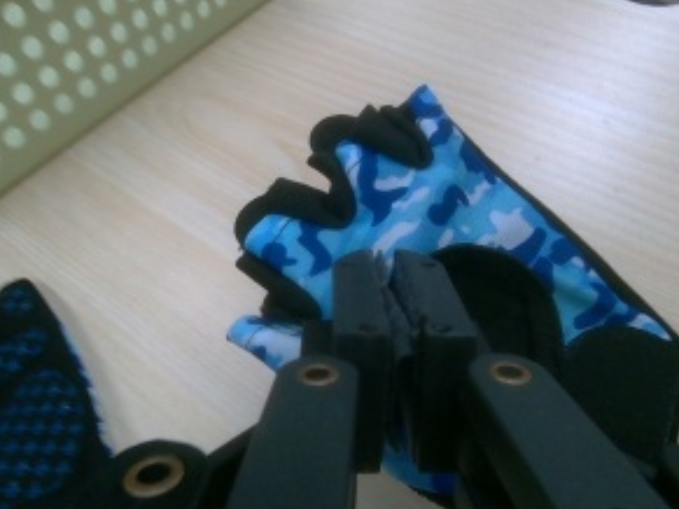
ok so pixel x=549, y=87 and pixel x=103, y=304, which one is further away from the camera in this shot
pixel x=549, y=87

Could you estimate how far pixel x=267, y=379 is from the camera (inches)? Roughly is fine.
7

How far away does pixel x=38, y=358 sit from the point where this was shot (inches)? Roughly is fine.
7

